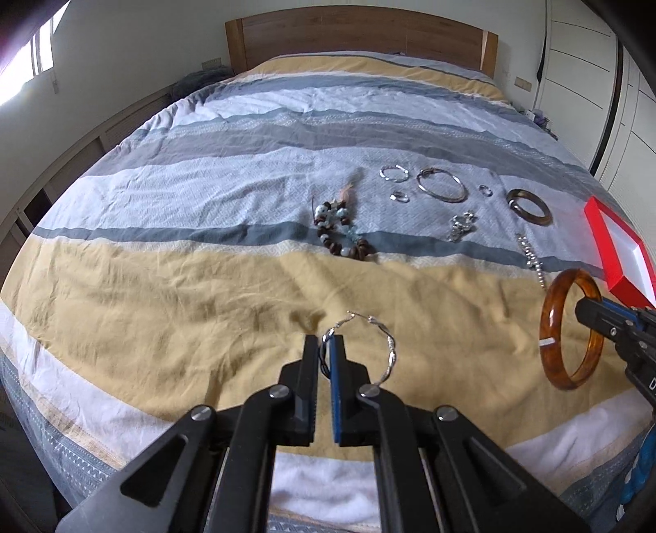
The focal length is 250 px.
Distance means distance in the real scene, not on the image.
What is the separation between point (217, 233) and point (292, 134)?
267 mm

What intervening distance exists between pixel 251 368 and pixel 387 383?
92 millimetres

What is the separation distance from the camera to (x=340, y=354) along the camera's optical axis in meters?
0.102

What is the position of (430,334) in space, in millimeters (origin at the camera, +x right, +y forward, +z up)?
(76, 167, -42)

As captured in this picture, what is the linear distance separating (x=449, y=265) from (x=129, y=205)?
0.437 meters

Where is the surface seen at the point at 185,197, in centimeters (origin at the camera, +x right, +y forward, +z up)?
(-18.7, 29.1, 10.6)

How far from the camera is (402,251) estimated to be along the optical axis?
8.67 inches

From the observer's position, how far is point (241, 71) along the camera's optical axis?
1275 mm

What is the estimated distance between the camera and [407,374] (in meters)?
0.153

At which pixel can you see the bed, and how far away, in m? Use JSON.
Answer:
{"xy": [164, 295], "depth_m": 0.196}

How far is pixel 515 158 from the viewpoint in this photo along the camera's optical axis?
1.214 feet

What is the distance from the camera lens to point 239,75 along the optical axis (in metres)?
1.053

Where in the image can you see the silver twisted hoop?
(383,353)

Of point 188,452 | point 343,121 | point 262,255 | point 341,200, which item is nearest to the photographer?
point 188,452

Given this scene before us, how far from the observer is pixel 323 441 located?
129 millimetres

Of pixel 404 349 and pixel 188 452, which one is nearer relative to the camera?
pixel 188 452

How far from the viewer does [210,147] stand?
399mm

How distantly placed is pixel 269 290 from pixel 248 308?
0.075ft

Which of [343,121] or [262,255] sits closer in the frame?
[262,255]
